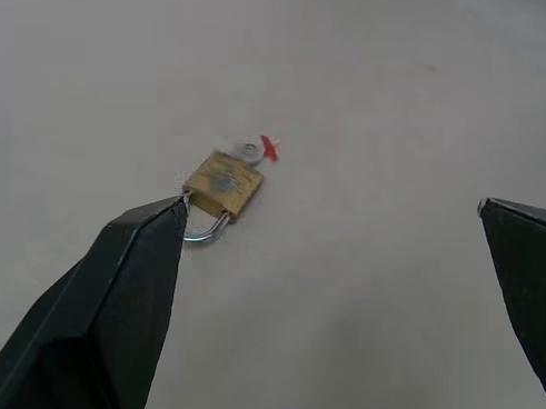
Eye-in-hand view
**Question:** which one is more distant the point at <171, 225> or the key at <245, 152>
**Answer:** The farther one is the key at <245, 152>.

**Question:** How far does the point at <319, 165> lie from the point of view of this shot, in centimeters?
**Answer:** It's roughly 20.8 cm from the lens.

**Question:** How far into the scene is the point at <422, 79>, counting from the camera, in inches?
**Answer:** It's 10.1 in away.

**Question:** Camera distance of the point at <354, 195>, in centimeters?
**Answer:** Approximately 20.0 cm.

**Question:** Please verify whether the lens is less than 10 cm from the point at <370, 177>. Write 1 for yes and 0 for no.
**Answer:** 0

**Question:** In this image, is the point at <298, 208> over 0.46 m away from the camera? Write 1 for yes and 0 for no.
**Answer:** 0

